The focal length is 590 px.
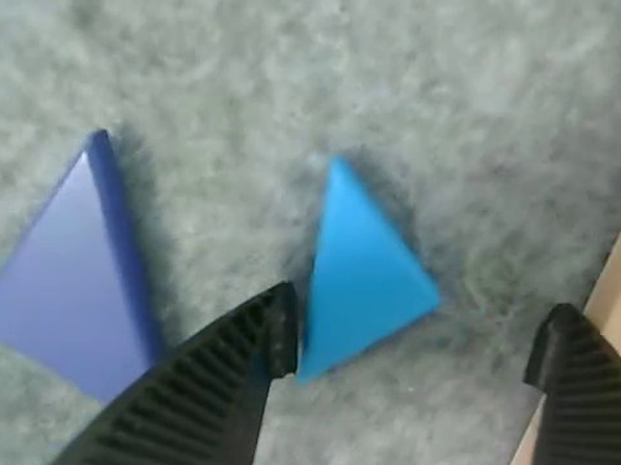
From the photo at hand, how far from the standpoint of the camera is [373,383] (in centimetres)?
14.8

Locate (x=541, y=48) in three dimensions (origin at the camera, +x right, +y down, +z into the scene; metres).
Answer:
(0.048, -0.038, 0.121)

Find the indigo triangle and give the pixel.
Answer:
(64, 276)

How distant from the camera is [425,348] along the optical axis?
14.4 cm

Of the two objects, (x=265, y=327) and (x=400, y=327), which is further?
(x=400, y=327)

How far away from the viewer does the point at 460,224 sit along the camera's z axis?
0.135 meters

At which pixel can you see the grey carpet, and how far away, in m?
(305, 16), 0.123 m

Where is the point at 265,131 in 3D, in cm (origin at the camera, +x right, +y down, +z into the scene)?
(-1.0, -2.3, 13.2)

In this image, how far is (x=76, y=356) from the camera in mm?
141

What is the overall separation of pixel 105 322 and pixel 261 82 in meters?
0.065

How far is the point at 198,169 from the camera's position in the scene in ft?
0.440

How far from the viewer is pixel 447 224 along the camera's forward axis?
13.6 cm

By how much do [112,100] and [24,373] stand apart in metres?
0.071

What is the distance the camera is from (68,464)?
81 millimetres

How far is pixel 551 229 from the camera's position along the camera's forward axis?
133 millimetres

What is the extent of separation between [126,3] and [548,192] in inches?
3.98

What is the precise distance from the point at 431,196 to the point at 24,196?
94 mm

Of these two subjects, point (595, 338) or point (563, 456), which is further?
point (595, 338)
